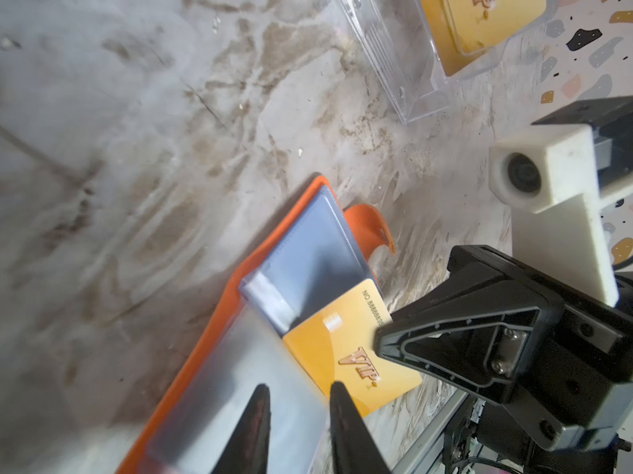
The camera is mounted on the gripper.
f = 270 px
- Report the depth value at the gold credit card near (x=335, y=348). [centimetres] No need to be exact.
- around 14 cm
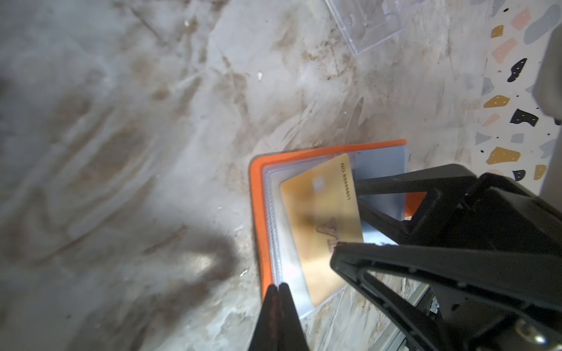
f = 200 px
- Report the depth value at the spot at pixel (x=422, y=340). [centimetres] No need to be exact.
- around 9 cm
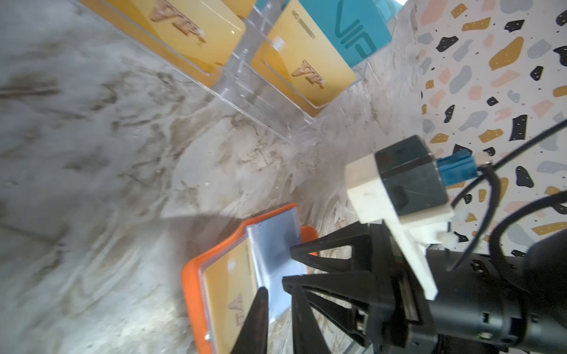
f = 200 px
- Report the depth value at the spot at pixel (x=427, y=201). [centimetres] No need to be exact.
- around 10 cm
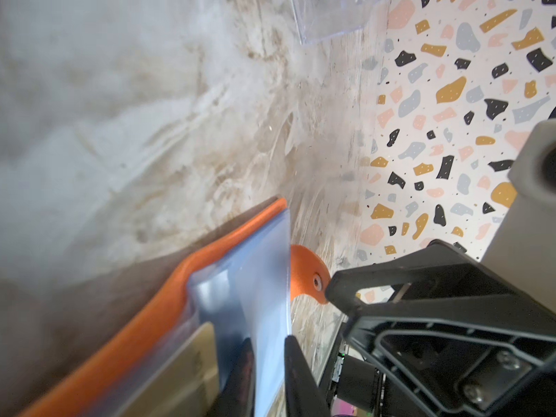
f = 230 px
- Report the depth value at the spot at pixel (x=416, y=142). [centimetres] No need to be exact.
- around 60 cm
